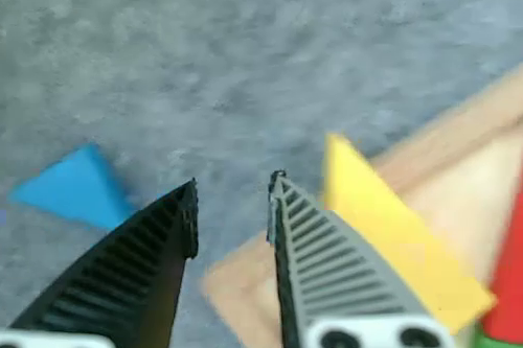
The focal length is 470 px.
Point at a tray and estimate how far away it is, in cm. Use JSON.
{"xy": [476, 120], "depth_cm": 12.6}
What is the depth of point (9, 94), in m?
0.164
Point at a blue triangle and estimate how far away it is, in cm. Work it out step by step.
Pixel: (77, 190)
Edges: (51, 165), (88, 224)
Apparent span = √((88 - 51)² + (224 - 165)²) = 70 px
True span ≈ 2.3 cm
Depth = focal length · true span / apparent span = 470 · 2.3 / 70 = 15.4 cm
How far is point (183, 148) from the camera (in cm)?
15.4
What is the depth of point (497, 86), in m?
0.131
